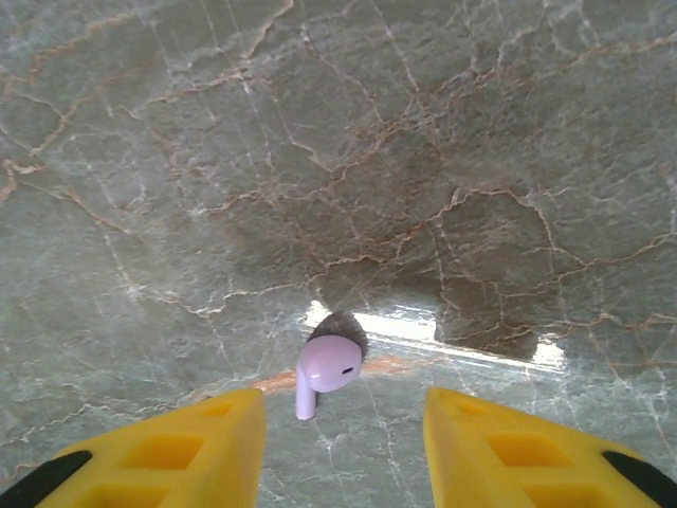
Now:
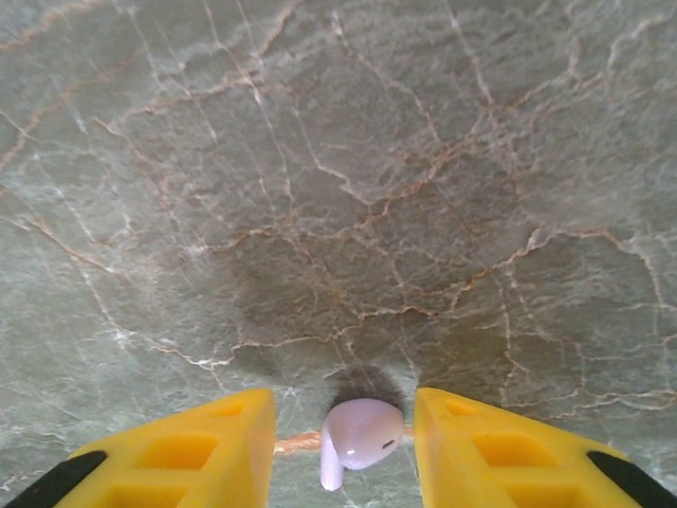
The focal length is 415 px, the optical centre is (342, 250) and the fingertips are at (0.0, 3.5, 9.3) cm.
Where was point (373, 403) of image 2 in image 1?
[338, 340]
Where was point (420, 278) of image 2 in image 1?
[371, 231]
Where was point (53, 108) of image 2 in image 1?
[89, 98]
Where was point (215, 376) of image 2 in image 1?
[210, 323]
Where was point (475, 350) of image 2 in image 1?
[417, 292]
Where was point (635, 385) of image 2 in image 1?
[541, 317]
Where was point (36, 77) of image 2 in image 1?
[77, 74]
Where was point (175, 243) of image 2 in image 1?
[180, 207]
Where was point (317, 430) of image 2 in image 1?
[293, 368]
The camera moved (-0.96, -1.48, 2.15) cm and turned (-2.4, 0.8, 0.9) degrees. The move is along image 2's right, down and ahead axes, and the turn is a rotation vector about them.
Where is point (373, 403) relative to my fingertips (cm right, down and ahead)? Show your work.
Same point in image 1: (338, 340)
Lens distortion: small
Without the rotation = (338, 340) rotated by (2.4, -0.8, -0.9) degrees = (334, 322)
Parallax in y = 322 - 403 = -81 px
Pixels from centre = 322 - 250 = 72 px
Depth = (focal length * move down - pixels from centre * move ahead) / parallax = (415 * (-1.48) - 72 * 2.15) / (-81) = (-614.2 - 154.8) / (-81) = -769 / (-81) = 9.5 cm
Right of the camera = (x - centre x) * depth / focal length = (373 - 342) * 9.5 / 415 = 0.7 cm
Down from the camera = (y - centre y) * depth / focal length = (403 - 250) * 9.5 / 415 = 3.5 cm
From the fingertips = (right, down, depth) - fingertips = (0.7, 3.5, 9.5) - (0.0, 3.5, 9.3) = (0.7, 0.0, 0.2) cm
Would the fingertips close on that exact spot? yes
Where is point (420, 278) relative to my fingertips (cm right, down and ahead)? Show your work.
Same point in image 1: (371, 231)
Lens distortion: small
Without the rotation = (371, 231) rotated by (2.4, -0.8, -0.9) degrees = (365, 213)
Parallax in y = 213 - 278 = -65 px
Pixels from centre = 213 - 250 = -37 px
Depth = (focal length * move down - pixels from centre * move ahead) / parallax = (415 * (-1.48) - (-37) * 2.15) / (-65) = (-614.2 - (-79.55)) / (-65) = -534.65 / (-65) = 8.2 cm
Right of the camera = (x - centre x) * depth / focal length = (420 - 342) * 8.2 / 415 = 1.5 cm
Down from the camera = (y - centre y) * depth / focal length = (278 - 250) * 8.2 / 415 = 0.6 cm
From the fingertips = (right, down, depth) - fingertips = (1.5, 0.6, 8.2) - (0.0, 3.5, 9.3) = (1.5, -2.9, -1.1) cm
Would the fingertips close on that exact spot? no
